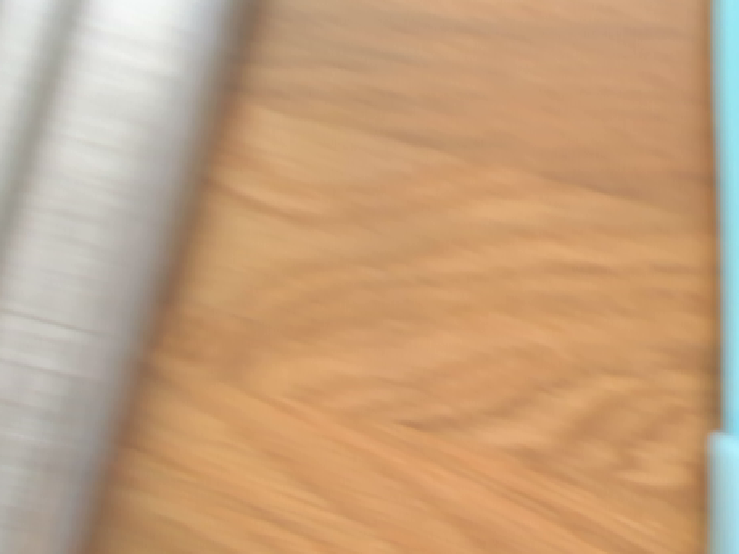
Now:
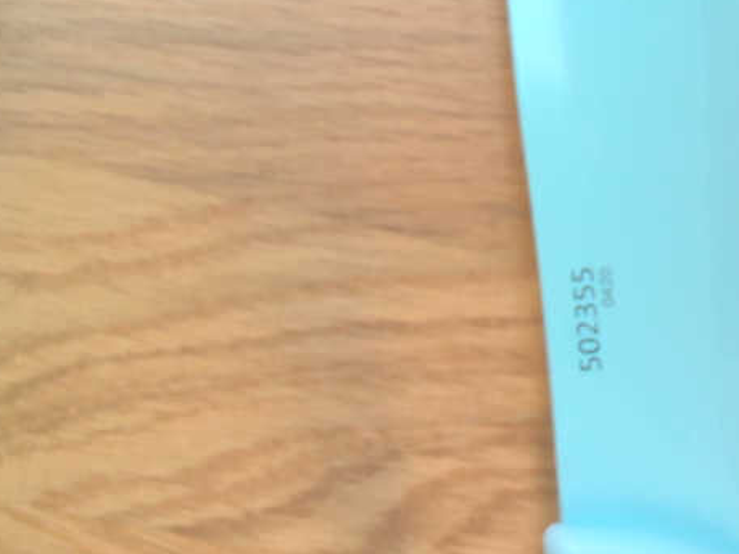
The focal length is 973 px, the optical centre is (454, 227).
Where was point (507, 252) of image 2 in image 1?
[692, 217]
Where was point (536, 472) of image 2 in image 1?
[702, 393]
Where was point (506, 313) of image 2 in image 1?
[687, 262]
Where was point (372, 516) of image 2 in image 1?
[565, 421]
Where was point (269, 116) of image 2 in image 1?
[503, 93]
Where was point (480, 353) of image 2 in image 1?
[662, 298]
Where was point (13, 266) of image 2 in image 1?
[293, 203]
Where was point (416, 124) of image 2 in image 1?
[623, 106]
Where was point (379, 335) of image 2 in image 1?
[580, 278]
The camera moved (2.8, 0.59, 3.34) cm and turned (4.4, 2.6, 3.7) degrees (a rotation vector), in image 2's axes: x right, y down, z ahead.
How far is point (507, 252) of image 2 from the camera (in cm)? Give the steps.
In image 1: (692, 217)
Lens distortion: small
With the camera's turn undone = (692, 217) rotated by (-4.4, -2.6, -3.7) degrees = (647, 278)
Shift in x = 647 − 507 = 140 px
Pixels from centre = 647 − 454 = 193 px
Depth = (focal length × move right − pixels from centre × move ahead) / shift = (973 × 2.8 − 193 × 3.34) / 140 = (2724.4 − 644.62) / 140 = 2079.78 / 140 = 14.9 cm
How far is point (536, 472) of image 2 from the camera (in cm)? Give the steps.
In image 1: (702, 393)
Lens distortion: small
With the camera's turn undone = (702, 393) rotated by (-4.4, -2.6, -3.7) degrees = (672, 454)
Shift in x = 672 − 536 = 136 px
Pixels from centre = 672 − 454 = 218 px
Depth = (focal length × move right − pixels from centre × move ahead) / shift = (973 × 2.8 − 218 × 3.34) / 136 = (2724.4 − 728.12) / 136 = 1996.28 / 136 = 14.7 cm
